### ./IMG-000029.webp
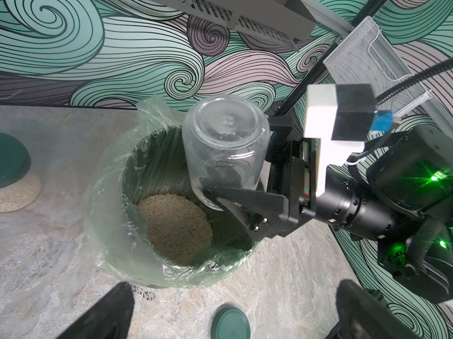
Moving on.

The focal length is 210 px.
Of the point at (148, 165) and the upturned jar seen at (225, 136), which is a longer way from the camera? the point at (148, 165)
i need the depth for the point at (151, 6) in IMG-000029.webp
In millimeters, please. about 432 mm
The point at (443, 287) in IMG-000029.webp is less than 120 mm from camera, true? no
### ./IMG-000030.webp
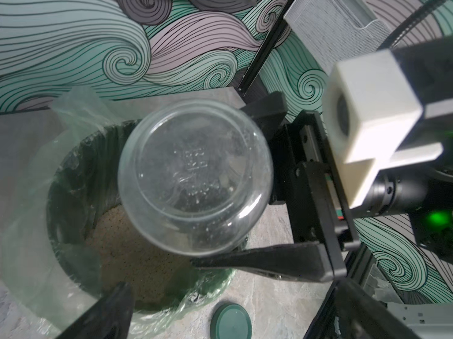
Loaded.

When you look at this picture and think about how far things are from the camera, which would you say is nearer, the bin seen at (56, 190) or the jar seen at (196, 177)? the jar
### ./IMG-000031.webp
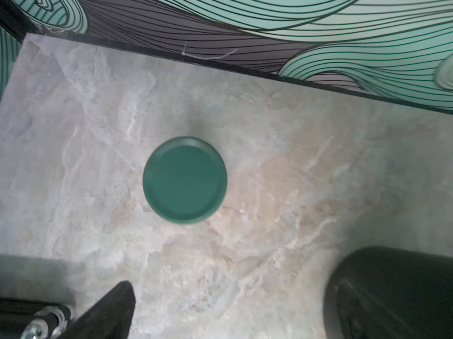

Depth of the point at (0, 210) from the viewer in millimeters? about 302 mm
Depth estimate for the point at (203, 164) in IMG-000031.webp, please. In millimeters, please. about 204 mm
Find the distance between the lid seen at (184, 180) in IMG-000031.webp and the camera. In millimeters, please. about 202 mm
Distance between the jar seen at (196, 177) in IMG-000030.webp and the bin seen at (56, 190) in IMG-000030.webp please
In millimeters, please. about 153 mm
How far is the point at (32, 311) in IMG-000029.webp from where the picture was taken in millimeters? about 328 mm
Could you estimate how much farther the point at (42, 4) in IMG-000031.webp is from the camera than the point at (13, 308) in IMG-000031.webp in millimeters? about 85 mm
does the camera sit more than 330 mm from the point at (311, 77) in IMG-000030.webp yes
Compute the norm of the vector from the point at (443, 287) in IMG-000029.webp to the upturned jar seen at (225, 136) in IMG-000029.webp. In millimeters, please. about 235 mm
